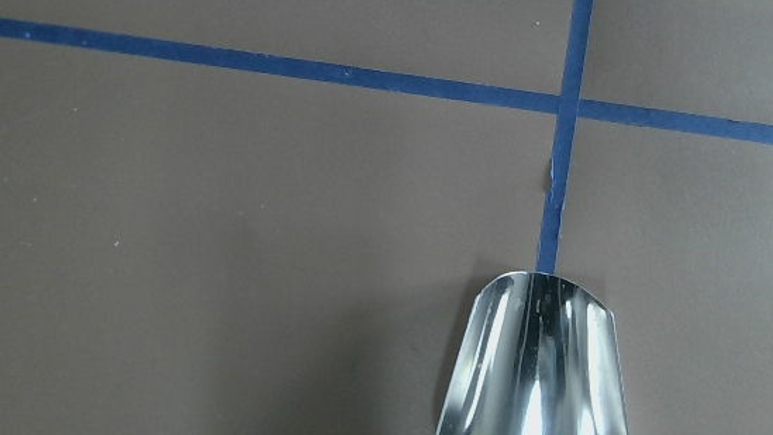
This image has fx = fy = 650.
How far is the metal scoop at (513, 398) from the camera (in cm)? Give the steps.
True size ≈ 8.9 cm
Endpoints: (445, 398), (623, 398)
Size in pixels = 623 - 445 = 178 px
Distance = focal length × true size / size in pixels = 650 × 8.9 / 178 = 32.5 cm
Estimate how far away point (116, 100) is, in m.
0.34
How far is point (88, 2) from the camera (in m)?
0.34
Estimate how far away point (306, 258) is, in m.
0.34
